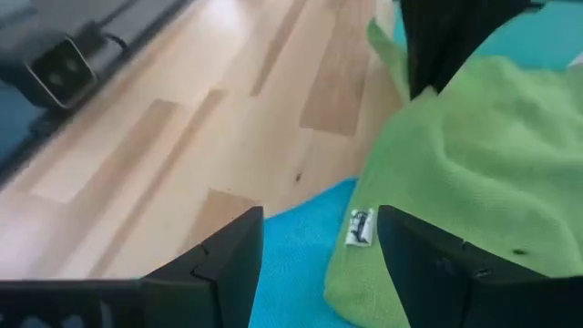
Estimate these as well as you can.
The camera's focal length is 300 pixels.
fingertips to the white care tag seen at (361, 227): Right: 0.030 m, then down: 0.040 m, then forward: 0.055 m
